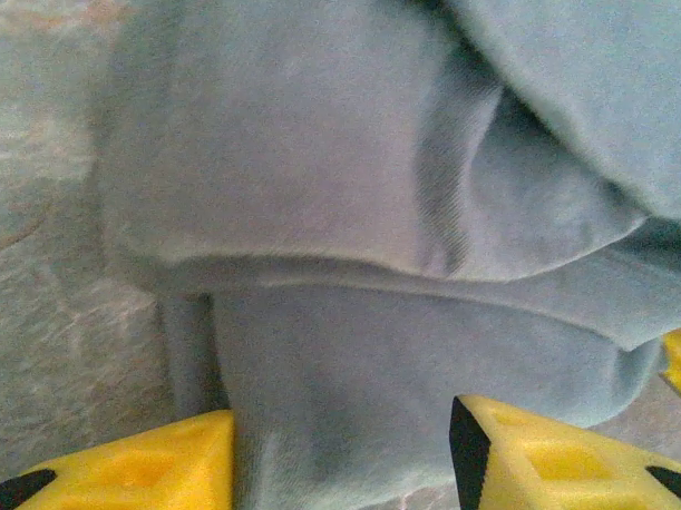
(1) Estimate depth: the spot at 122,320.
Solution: 9.6 centimeters.
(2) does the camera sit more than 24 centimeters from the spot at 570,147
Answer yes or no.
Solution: No.
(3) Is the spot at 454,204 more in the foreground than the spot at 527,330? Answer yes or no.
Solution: Yes.
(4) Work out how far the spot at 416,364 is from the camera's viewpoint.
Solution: 12.2 centimeters.
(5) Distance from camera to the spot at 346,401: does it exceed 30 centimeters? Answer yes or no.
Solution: No.
